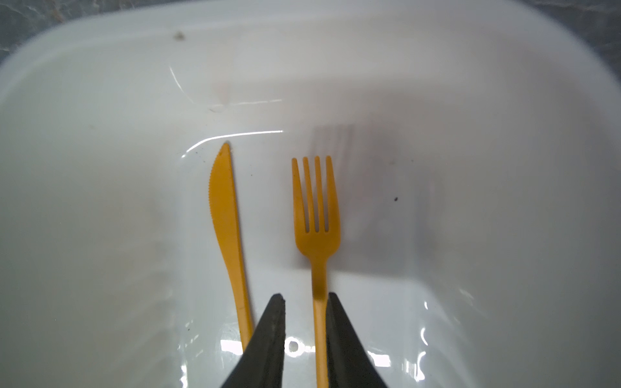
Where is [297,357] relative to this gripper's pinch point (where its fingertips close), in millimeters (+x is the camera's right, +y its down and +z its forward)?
(-3, 37, 23)

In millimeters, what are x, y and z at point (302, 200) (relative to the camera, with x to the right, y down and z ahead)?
(-1, 7, 109)

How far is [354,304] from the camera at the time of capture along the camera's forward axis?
113mm

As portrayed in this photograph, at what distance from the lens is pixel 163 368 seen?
11.5 cm

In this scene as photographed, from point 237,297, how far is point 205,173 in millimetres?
63

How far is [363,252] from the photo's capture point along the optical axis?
0.361 ft

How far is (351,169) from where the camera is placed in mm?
106

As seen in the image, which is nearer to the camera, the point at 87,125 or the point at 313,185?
the point at 87,125

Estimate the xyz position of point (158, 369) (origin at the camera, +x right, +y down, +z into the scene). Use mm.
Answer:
(-76, 89, 113)

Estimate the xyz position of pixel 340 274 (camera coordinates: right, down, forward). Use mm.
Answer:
(18, 43, 112)

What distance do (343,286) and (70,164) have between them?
11.8 cm

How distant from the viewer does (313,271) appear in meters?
0.110

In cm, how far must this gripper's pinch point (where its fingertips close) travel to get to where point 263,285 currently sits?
3.0

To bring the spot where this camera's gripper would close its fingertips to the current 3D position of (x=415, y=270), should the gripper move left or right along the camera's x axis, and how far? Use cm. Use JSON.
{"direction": "right", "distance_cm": 5.5}

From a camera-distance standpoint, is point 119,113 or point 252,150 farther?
point 252,150

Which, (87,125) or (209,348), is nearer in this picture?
(87,125)

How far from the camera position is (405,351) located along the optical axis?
111mm

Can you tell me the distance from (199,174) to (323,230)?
69 mm

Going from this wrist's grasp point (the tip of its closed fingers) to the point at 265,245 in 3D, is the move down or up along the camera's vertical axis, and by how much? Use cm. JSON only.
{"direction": "up", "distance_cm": 2.1}

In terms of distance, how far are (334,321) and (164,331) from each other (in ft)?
0.321

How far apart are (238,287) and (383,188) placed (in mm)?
88

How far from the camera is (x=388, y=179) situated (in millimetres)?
104

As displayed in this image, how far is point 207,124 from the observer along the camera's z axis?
0.341ft

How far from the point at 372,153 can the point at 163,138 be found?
94 millimetres

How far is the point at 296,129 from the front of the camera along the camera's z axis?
106 mm
